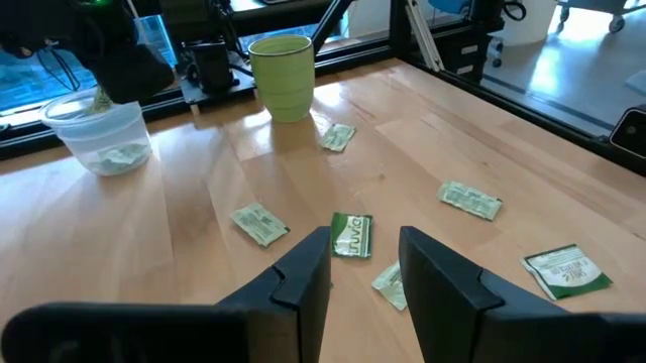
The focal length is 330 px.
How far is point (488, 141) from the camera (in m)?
0.419
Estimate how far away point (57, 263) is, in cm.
31.1
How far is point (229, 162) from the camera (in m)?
0.422
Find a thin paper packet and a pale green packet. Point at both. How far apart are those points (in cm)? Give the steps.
Thin paper packet: at (339, 134), depth ≈ 45.6 cm
Pale green packet: at (254, 220), depth ≈ 33.8 cm
Offset in the image plane ≈ 14.1 cm
Depth offset = 45.6 - 33.8 = 11.8 cm
Distance = sqrt(offset in the image plane^2 + depth offset^2) = sqrt(14.1^2 + 11.8^2) = 18.4 cm
